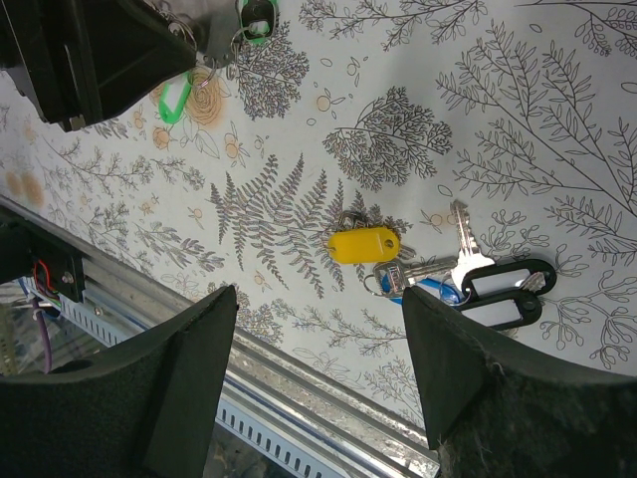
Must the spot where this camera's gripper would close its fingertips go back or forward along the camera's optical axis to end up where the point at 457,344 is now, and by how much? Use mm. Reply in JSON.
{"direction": "back", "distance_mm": 58}

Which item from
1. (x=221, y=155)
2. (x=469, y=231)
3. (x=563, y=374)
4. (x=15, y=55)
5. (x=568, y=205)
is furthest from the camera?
(x=221, y=155)

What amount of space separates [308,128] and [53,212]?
0.346 m

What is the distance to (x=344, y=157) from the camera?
23.6 centimetres

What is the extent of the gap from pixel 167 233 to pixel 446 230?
240mm

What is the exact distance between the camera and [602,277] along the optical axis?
7.49 inches

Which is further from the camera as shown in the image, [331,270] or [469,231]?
[331,270]

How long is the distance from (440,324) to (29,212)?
51.7 centimetres

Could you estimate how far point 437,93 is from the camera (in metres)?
0.199

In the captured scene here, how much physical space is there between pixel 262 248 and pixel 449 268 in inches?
5.40

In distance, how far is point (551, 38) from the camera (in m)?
0.169

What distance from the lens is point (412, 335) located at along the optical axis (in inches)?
5.40

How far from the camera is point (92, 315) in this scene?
45.6cm

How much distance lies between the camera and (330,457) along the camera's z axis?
0.335m

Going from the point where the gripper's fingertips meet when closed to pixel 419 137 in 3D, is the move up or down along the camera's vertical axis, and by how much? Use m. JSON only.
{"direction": "up", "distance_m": 0.076}

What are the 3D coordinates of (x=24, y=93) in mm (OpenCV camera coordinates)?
(-145, -73, 187)

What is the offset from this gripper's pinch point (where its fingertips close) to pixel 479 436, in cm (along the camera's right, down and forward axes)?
(3.3, 2.1, -7.1)

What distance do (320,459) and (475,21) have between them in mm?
344

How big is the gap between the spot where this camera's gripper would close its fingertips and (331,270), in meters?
0.119

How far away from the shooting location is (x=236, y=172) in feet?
0.923

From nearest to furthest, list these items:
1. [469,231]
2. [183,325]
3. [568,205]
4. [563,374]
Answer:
[563,374]
[183,325]
[568,205]
[469,231]

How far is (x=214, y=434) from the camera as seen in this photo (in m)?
0.418

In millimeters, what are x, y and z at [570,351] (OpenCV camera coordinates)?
(135, 58, 209)

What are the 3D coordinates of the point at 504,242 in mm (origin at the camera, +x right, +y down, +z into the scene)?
(97, -1, 208)

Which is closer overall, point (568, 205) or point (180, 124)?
point (568, 205)

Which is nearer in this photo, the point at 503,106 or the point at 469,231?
the point at 503,106

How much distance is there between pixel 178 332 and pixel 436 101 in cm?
17.1
